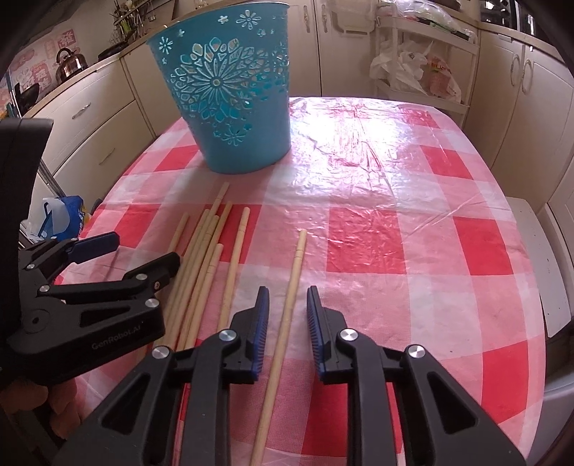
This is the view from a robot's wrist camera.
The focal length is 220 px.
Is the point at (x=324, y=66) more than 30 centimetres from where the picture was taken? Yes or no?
Yes
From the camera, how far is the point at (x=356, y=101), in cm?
Approx. 29.3 centimetres
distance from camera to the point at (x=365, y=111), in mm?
Approx. 269 millimetres
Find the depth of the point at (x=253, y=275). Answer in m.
Approx. 0.145 metres
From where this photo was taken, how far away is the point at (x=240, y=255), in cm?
Approx. 15.5 centimetres
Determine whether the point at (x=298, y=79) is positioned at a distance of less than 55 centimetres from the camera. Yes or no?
No
